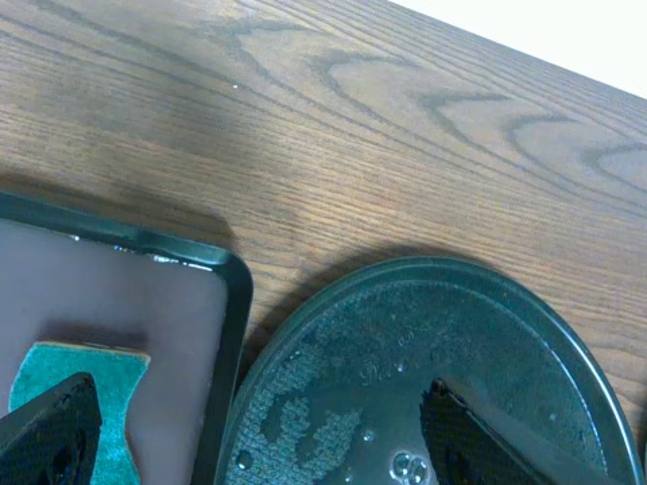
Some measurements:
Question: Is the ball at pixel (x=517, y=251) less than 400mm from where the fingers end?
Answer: This image doesn't seem to have a ball in it.

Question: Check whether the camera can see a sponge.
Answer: Yes.

